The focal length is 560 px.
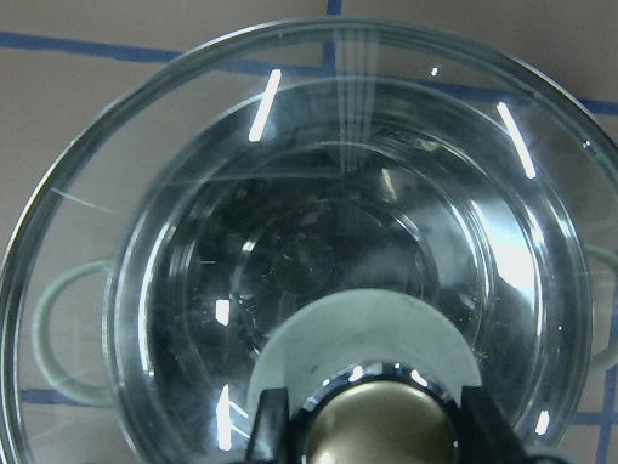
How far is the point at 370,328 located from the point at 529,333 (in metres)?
0.110

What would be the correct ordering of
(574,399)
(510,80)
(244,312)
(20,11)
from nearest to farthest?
(510,80) < (574,399) < (244,312) < (20,11)

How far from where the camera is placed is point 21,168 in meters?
0.382

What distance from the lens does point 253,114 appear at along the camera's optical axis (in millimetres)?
232

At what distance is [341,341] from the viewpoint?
0.538 ft

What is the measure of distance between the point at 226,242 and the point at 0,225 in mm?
210

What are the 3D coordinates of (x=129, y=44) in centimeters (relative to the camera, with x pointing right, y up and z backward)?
(-12.1, 12.7, -38.0)

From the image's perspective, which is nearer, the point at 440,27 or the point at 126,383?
the point at 126,383

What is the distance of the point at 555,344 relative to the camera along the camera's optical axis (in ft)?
0.773

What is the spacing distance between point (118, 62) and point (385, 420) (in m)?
0.324

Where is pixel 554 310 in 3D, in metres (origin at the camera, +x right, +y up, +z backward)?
(0.104, -0.033, -0.235)

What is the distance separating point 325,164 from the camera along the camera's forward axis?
0.831ft

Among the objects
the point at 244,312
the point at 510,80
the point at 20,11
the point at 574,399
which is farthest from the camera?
the point at 20,11

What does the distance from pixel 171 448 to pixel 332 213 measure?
0.402 ft

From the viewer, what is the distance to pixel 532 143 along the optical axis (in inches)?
8.82

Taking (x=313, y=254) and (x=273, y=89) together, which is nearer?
(x=273, y=89)

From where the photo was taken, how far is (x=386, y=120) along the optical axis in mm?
233

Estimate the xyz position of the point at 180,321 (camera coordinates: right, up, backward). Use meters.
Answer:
(-0.056, -0.039, -0.251)

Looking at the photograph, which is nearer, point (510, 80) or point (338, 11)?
point (510, 80)

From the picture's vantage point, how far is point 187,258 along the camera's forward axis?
246mm

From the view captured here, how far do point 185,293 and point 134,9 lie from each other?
22.8cm

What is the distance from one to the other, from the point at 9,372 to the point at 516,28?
0.378m

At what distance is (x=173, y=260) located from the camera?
24.2 cm
